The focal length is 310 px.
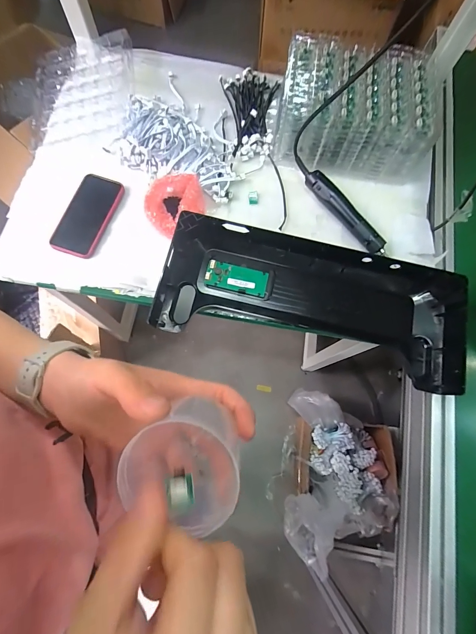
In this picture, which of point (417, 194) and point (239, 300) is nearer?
point (239, 300)

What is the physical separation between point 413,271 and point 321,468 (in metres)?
0.738

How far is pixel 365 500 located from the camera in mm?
995

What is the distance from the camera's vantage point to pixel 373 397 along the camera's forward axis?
1.317 metres

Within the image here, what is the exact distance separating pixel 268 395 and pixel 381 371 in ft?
1.526

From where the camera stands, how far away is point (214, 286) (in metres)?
0.558

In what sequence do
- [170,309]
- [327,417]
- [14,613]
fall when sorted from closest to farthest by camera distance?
[14,613] → [170,309] → [327,417]

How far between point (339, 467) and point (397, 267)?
0.737 m

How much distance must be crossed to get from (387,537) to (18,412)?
1.275 m

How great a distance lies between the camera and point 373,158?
2.021 feet

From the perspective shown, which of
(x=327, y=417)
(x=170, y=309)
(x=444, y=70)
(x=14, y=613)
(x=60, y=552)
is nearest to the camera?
(x=14, y=613)

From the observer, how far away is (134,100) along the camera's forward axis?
63.9cm

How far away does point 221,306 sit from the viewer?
1.796 ft

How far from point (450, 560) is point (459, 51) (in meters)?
0.874

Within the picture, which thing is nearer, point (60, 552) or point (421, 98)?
point (60, 552)

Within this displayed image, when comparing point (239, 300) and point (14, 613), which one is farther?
point (239, 300)

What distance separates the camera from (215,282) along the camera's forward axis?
55.6cm

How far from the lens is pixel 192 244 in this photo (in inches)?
21.64

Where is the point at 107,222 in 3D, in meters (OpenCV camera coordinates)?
(-0.240, -0.174, 0.569)

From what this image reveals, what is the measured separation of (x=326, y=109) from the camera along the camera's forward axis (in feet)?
1.798

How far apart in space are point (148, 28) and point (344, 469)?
2439 millimetres

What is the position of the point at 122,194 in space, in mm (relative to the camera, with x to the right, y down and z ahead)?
(-224, -236, 599)

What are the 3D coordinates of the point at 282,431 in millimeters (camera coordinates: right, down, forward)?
(176, 454, 1236)
